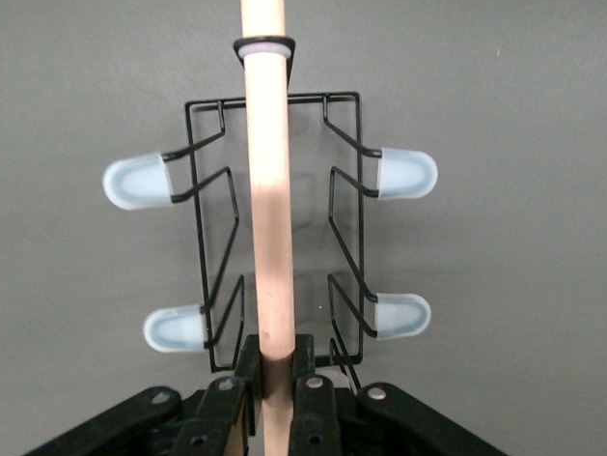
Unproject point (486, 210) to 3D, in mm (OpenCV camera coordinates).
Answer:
(156, -15, 318)

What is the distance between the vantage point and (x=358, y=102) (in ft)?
0.970

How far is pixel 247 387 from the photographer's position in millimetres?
125

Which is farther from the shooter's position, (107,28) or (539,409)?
(539,409)

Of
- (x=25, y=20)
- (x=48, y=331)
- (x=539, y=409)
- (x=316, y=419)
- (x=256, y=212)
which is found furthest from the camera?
(x=539, y=409)

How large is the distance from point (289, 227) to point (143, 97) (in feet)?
0.712

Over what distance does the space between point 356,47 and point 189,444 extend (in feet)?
0.936

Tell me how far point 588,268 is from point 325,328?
242mm

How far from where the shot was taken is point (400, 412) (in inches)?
3.99

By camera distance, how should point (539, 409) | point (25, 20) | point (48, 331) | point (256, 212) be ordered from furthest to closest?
point (539, 409), point (48, 331), point (25, 20), point (256, 212)

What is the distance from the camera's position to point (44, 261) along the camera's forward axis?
12.22 inches

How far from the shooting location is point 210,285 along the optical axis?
12.61 inches

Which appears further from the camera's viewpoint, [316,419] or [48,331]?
[48,331]

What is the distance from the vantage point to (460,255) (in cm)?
32.5

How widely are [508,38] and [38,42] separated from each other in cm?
35.8

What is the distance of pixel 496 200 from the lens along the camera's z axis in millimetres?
316

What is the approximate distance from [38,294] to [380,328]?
0.985 feet

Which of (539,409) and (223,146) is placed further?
(539,409)

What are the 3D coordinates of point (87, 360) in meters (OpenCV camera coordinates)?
(-0.193, 0.118, 0.329)

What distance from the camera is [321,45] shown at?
28.7 centimetres

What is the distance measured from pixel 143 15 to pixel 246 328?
26.1cm

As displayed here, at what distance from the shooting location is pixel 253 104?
0.420 ft

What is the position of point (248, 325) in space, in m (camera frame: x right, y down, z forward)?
(-0.049, 0.086, 0.329)
